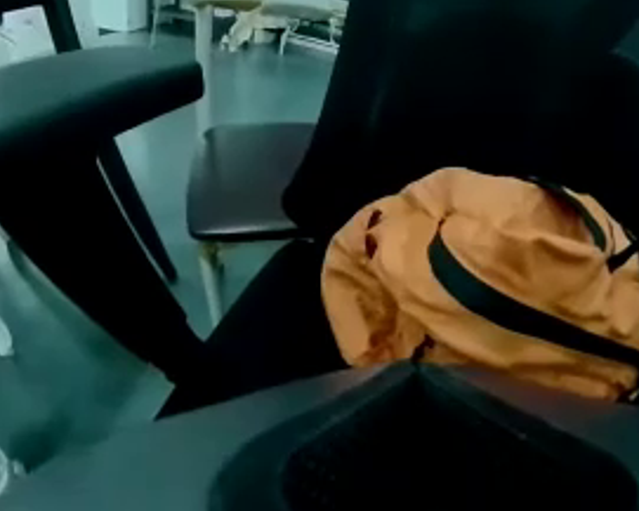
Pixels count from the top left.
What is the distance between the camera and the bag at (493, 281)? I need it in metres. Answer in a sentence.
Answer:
From where the picture was taken, the bag at (493, 281) is about 0.158 m away.
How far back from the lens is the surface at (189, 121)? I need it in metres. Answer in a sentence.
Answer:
The distance between the camera and the surface at (189, 121) comes out to 1.619 m.
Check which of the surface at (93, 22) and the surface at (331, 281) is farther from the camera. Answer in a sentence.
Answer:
Checking the surface at (93, 22) against the surface at (331, 281), the farther from the camera turns out to be the surface at (93, 22).
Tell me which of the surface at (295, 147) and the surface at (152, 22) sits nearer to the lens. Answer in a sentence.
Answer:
The surface at (295, 147) and the surface at (152, 22) differ in depth, and the closer of them is the surface at (295, 147).
